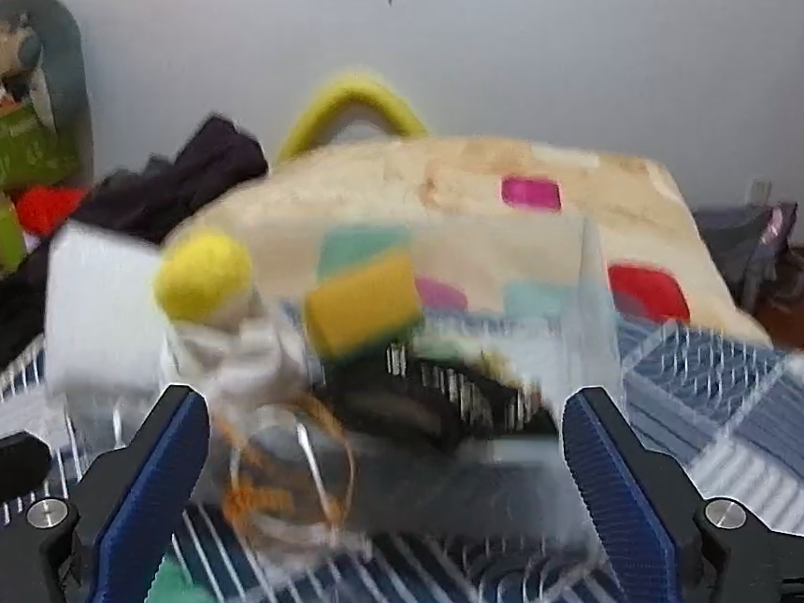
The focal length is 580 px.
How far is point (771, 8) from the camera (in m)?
1.294
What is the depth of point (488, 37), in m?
1.493
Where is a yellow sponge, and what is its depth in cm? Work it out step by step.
Location: (369, 305)
Opposite edges: (307, 334), (415, 284)
Apparent size = √((415 − 307)² + (334 − 284)²) = 119 px
Physical size ≈ 4.5 cm
Depth = focal length × physical size / apparent size = 580 × 4.5 / 119 = 21.9 cm
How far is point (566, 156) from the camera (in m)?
0.912
